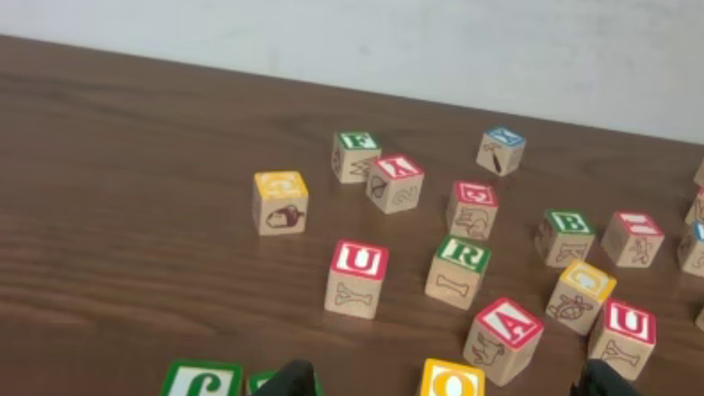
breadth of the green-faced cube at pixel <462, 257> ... 3 centimeters
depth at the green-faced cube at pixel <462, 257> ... 35 centimeters
